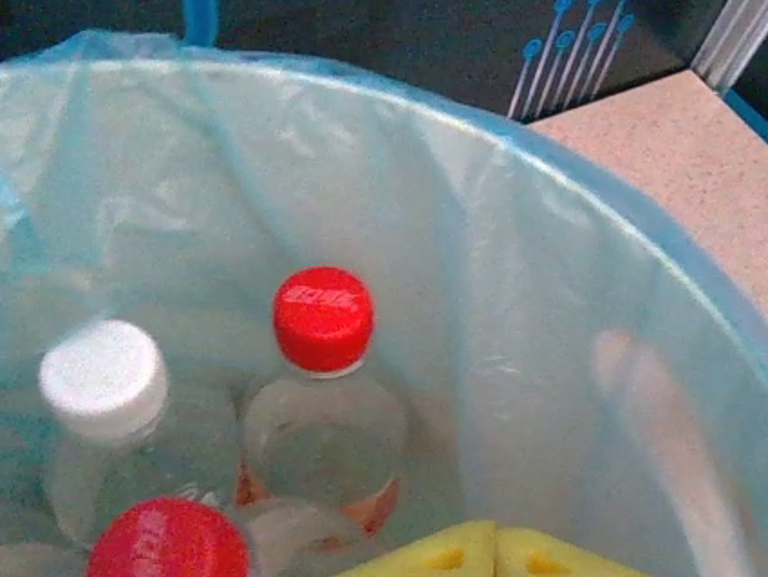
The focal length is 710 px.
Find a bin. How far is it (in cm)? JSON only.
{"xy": [606, 404], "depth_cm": 22.0}
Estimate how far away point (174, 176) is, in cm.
19.8
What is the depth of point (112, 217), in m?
0.20
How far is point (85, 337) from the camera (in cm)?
20.6
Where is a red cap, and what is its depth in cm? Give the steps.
Position in the image: (322, 310)
Edge pixels: (323, 266), (323, 371)
Size in the image = 371 - 266 = 105 px
Actual size: about 3.2 cm
Distance = focal length * actual size / size in the image = 710 * 3.2 / 105 = 21.6 cm
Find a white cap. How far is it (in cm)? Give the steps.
Position in the image: (105, 377)
Edge pixels: (75, 335), (140, 431)
Size in the image = sqrt((140 - 75)^2 + (431 - 335)^2) = 116 px
Actual size: about 3.4 cm
Distance = focal length * actual size / size in the image = 710 * 3.4 / 116 = 20.8 cm
